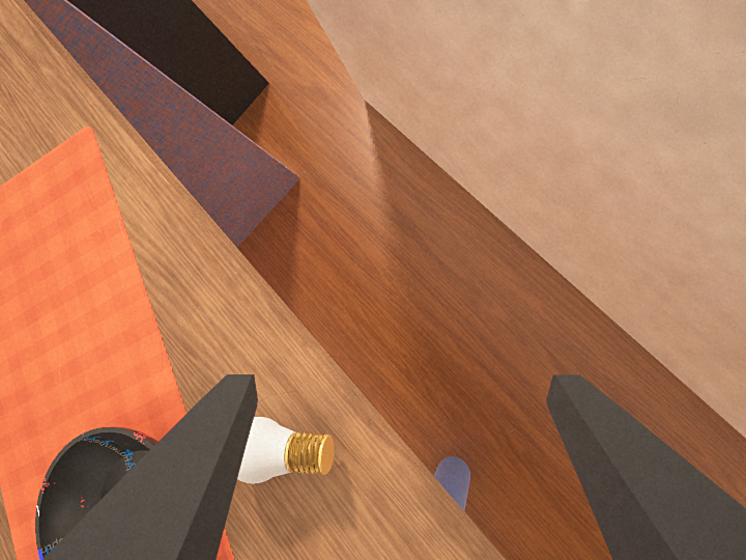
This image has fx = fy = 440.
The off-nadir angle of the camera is 17 degrees.
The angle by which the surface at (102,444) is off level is 56 degrees.
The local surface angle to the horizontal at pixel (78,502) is 50 degrees.
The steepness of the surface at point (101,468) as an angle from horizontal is 46 degrees.
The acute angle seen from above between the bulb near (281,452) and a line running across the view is 1 degree.
